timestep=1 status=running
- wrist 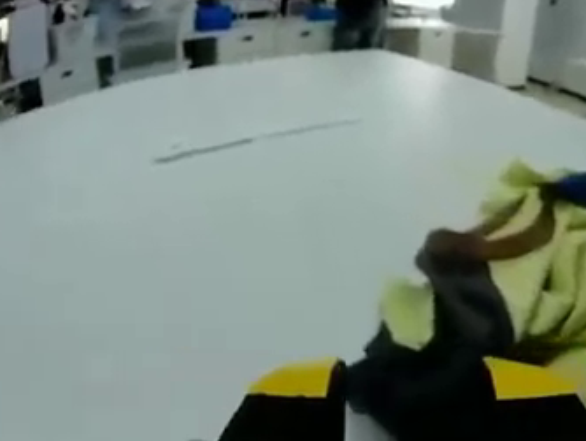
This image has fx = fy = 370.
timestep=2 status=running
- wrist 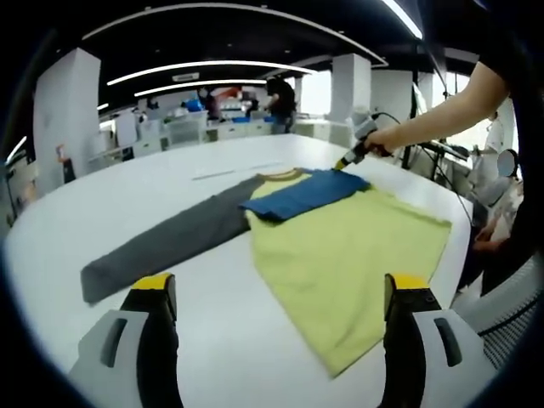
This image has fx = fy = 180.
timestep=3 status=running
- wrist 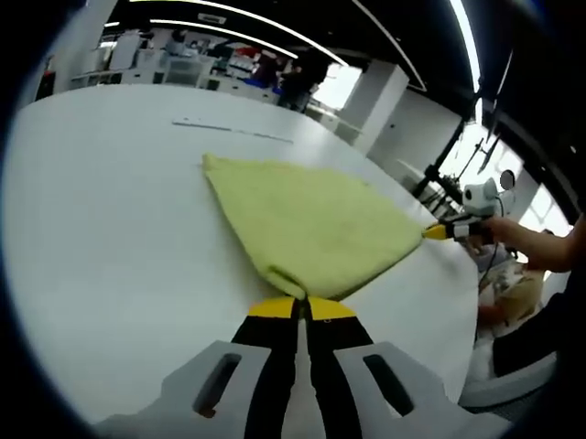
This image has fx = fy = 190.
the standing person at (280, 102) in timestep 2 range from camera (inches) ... 88.0
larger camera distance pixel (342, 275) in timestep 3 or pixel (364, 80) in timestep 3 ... pixel (364, 80) in timestep 3
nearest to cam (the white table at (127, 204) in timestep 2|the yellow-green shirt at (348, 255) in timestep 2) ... yellow-green shirt
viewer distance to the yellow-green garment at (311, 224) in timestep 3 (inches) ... 7.9
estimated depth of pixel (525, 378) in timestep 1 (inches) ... 3.1
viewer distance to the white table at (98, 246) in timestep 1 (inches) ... 11.9
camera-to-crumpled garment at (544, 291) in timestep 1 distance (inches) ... 7.2
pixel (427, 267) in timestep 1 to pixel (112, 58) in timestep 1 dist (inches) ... 88.8
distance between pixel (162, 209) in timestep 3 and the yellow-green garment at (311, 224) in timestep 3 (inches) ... 5.7
